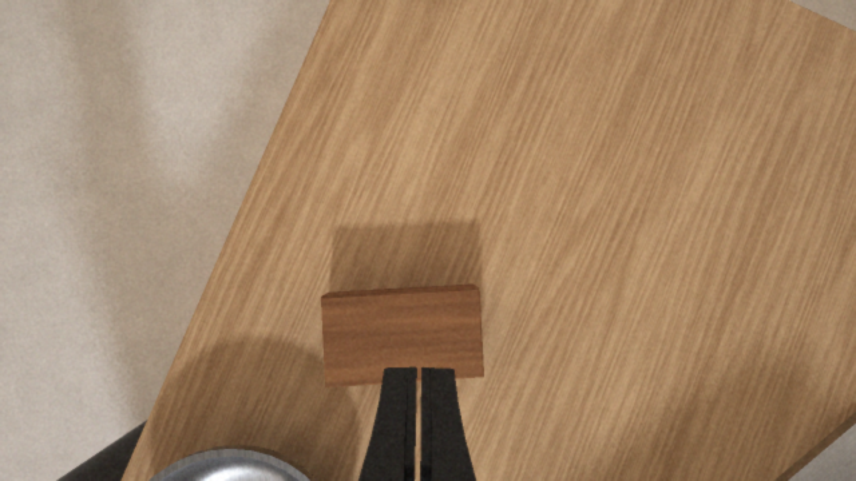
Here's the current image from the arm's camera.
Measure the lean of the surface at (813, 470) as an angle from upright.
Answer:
89 deg
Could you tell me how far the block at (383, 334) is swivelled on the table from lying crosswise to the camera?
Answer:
3 deg
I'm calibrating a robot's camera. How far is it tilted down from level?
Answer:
87 deg
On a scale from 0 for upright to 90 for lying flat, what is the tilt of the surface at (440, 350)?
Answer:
90 deg
